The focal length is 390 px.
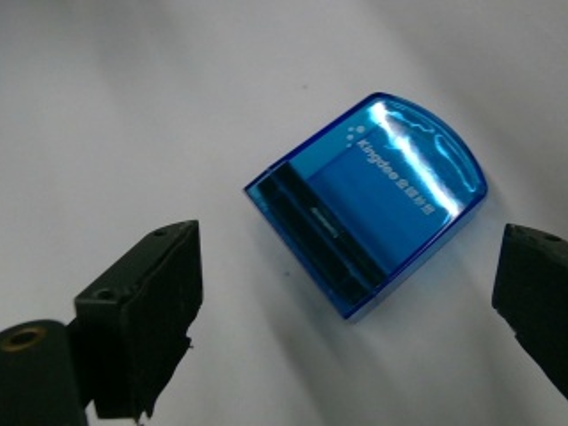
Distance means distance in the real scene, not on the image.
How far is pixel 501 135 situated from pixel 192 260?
10.6 centimetres

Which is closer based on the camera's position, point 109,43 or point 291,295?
point 291,295

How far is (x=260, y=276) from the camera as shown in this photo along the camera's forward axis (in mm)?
132

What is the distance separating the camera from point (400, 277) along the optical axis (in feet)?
0.35

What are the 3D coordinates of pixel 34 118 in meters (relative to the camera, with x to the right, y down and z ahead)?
(-0.115, -0.044, 0.186)

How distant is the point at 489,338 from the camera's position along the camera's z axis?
4.19 inches

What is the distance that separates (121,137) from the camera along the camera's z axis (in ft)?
0.55

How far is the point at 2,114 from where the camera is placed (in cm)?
19.2

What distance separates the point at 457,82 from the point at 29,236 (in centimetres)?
17.8

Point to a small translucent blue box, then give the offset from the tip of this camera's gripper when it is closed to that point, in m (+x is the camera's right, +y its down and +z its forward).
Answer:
[364, 203], offset (0.007, -0.011, -0.001)

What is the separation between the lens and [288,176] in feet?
0.39

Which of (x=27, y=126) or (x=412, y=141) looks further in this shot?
(x=27, y=126)

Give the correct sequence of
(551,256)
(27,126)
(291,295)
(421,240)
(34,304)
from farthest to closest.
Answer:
(27,126) → (34,304) → (291,295) → (421,240) → (551,256)

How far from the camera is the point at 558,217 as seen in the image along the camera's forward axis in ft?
0.36

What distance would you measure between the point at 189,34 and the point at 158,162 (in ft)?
0.21

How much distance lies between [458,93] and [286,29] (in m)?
0.08

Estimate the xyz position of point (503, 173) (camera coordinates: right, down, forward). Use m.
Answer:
(0.071, -0.013, 0.120)

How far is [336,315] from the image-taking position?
4.74 inches
